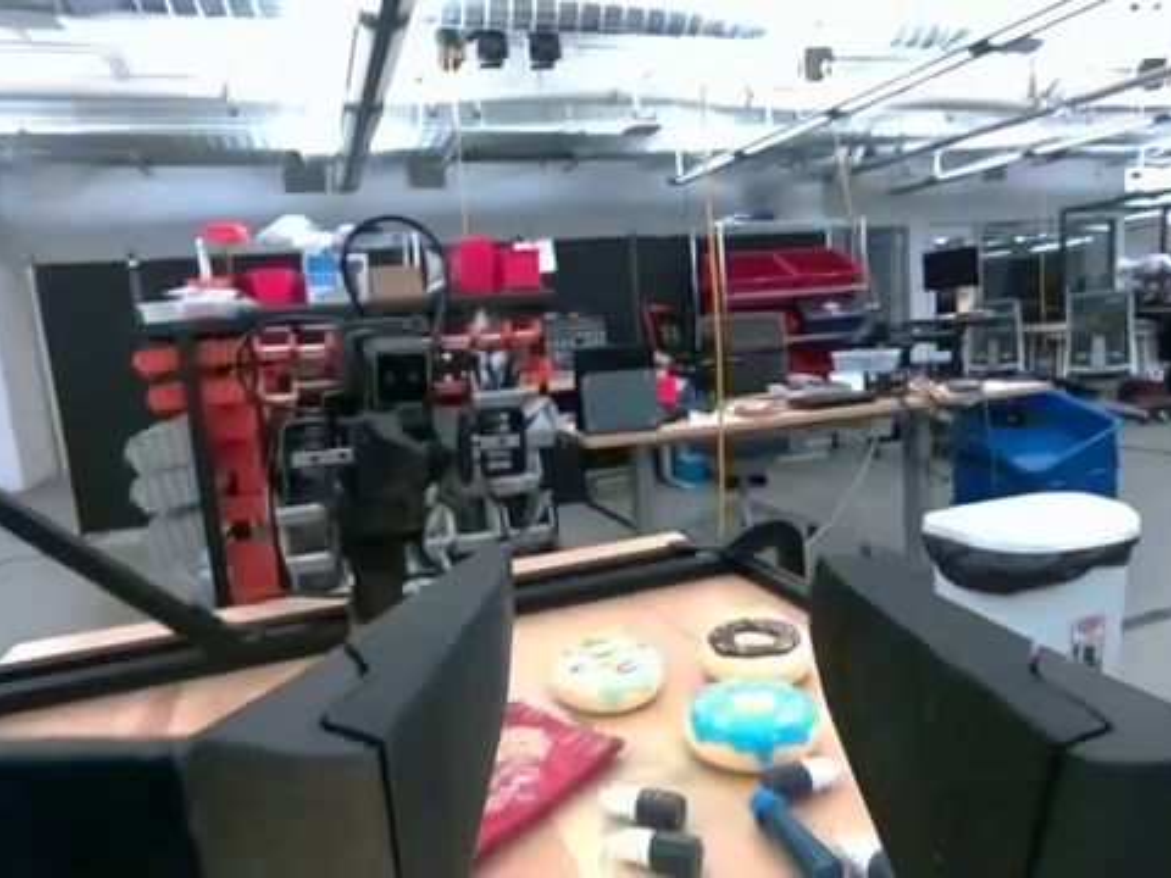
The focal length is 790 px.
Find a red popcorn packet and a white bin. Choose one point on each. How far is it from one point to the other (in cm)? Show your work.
Red popcorn packet: pixel (555, 754), depth ≈ 49.4 cm
White bin: pixel (1030, 552), depth ≈ 157.2 cm
Gap across the image ≈ 91.4 cm
Depth gap = 157.2 - 49.4 = 107.8 cm
Straight-line distance = √(gap across the image² + depth gap²) = √(91.4² + 107.8²) = 141.3 cm
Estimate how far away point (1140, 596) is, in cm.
271.1
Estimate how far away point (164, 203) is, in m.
5.124
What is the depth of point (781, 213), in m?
5.643
